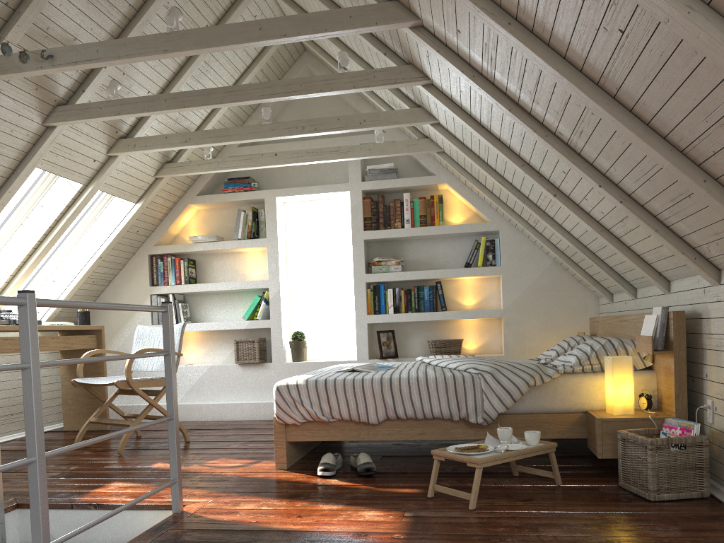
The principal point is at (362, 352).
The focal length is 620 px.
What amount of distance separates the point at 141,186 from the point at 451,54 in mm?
2867

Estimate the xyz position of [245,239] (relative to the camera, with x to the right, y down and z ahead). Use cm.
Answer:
(-95, -92, 507)

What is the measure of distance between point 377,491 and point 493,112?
5.64 ft

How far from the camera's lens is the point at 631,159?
2.06m

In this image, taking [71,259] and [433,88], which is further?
[71,259]

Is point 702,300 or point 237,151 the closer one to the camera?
point 702,300

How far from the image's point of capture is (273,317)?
5.00 m

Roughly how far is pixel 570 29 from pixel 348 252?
3.59m

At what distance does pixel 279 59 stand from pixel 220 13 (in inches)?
36.3

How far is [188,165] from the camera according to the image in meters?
4.51

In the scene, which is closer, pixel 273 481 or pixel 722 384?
pixel 722 384

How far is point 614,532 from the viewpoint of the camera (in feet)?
6.56

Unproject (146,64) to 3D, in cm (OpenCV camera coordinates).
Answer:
(-126, -169, 365)

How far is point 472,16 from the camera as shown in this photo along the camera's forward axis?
6.68 ft

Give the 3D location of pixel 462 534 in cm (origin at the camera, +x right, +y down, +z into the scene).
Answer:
(33, 60, 203)

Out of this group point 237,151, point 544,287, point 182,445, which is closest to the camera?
point 182,445

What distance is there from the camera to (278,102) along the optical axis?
4.97 m

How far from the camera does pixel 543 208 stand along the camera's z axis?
3.52 meters

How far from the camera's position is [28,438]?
5.42ft

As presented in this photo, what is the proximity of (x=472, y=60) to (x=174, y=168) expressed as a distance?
9.24ft

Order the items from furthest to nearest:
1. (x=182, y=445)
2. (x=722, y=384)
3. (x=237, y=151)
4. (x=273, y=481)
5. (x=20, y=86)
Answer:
1. (x=237, y=151)
2. (x=182, y=445)
3. (x=20, y=86)
4. (x=273, y=481)
5. (x=722, y=384)

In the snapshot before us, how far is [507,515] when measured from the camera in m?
2.23

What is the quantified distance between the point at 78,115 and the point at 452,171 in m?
2.54
